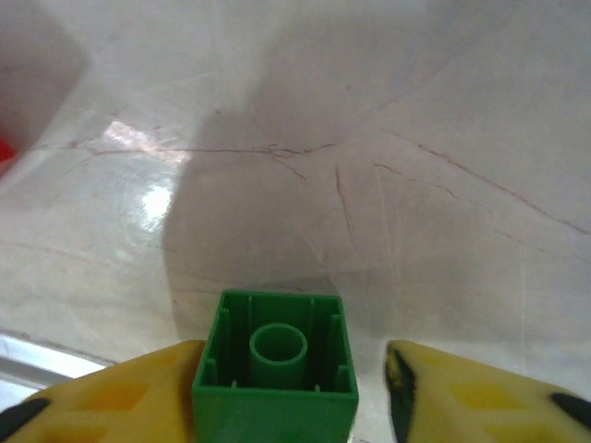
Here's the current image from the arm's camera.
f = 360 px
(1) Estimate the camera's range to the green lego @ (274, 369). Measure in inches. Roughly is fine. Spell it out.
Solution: Three inches
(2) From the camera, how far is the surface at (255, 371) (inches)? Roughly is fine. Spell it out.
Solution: Three inches
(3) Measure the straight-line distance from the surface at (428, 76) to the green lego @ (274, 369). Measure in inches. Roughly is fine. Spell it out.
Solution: Three inches
